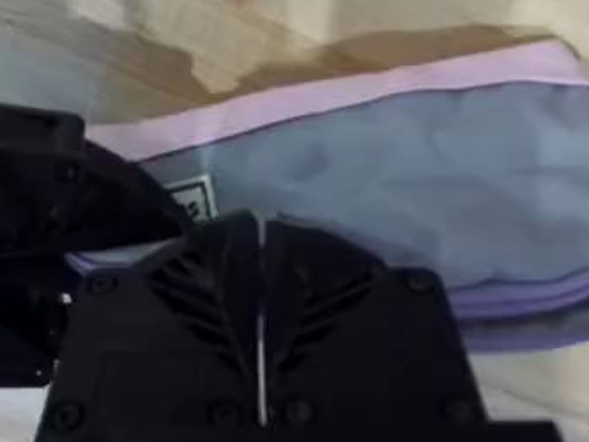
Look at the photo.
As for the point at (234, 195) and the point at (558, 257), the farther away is the point at (234, 195).
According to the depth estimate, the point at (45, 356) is 21.1 cm from the camera.
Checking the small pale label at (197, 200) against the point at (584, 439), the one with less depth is the small pale label at (197, 200).
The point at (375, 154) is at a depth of 22.4 cm.
